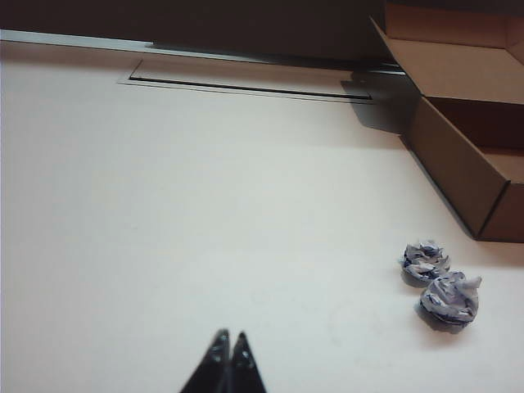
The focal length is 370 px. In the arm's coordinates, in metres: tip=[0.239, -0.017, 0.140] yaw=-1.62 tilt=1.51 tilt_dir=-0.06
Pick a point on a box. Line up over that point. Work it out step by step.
Box: at (459, 169)
Going straight down, the gripper lands: below the image
Gap right in the image ≈ 0.197 m
Gap up in the image ≈ 0.260 m
Image right, in the arm's axes = (cos(yaw), sin(yaw)) = (cos(-1.62), sin(-1.62)) = (-0.049, -0.999)
Image up, in the arm's axes = (-sin(yaw), cos(yaw)) = (0.999, -0.049)
Move = gap right × image right + gap up × image up = 0.197 × (-0.049, -0.999) + 0.260 × (0.999, -0.049) = (0.250, -0.210) m
New position = tip + move = (0.239, -0.017) + (0.250, -0.210) = (0.489, -0.227) m
Length of the move = √(0.250² + (-0.210)²) = 0.326 m
Lined up already (within 0.02 m)? 0.326 ≥ 0.02, so no
